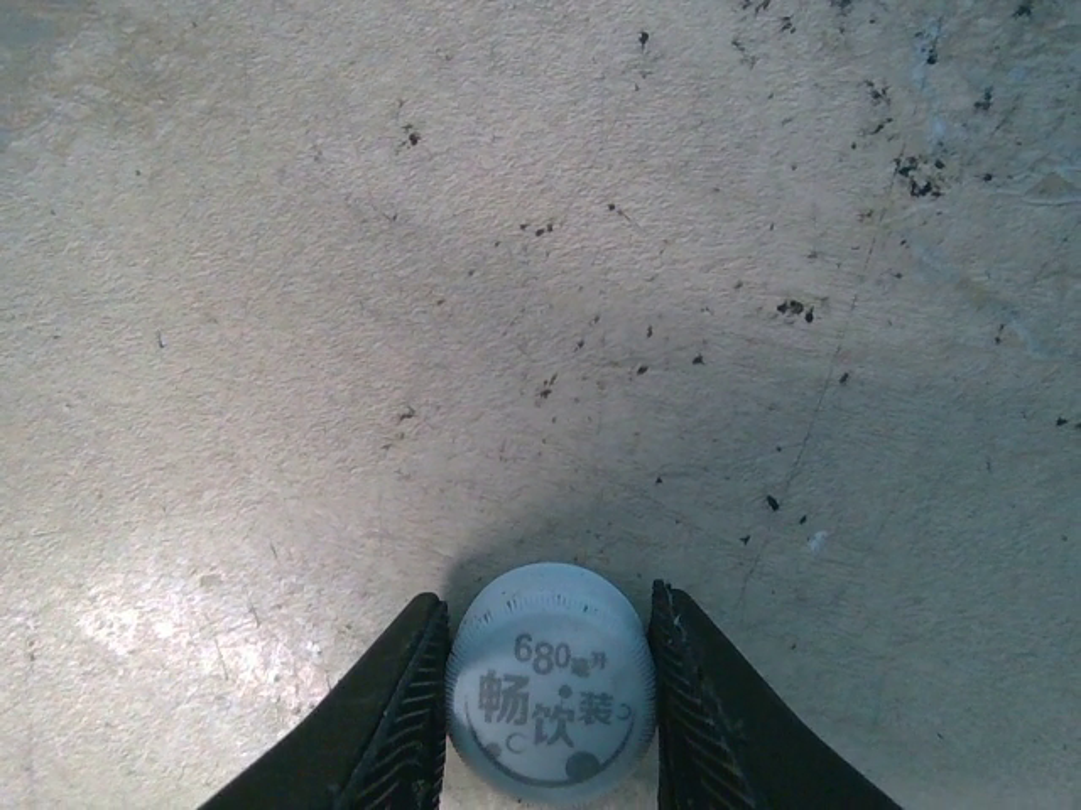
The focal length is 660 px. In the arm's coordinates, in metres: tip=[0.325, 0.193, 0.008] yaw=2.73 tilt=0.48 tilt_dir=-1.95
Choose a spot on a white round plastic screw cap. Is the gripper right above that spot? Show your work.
White round plastic screw cap: pixel (551, 692)
Spot straight below the gripper: (550, 626)
Error right in the picture ≈ 0.000 m
Error up in the picture ≈ -0.005 m
Picture right, in the arm's axes = (cos(yaw), sin(yaw)) = (cos(2.73), sin(2.73)) = (-0.916, 0.400)
Picture up, in the arm's axes = (-sin(yaw), cos(yaw)) = (-0.400, -0.916)
Move = error right · picture right + error up · picture up = 0.000 · (-0.916, 0.400) + (-0.005) · (-0.400, -0.916) = (0.002, 0.005) m
New position = tip + move = (0.325, 0.193) + (0.002, 0.005) = (0.327, 0.198) m
Distance to move = √(0.002² + 0.005²) = 0.005 m
Lined up (within 0.02 m)? 0.005 < 0.02, so yes
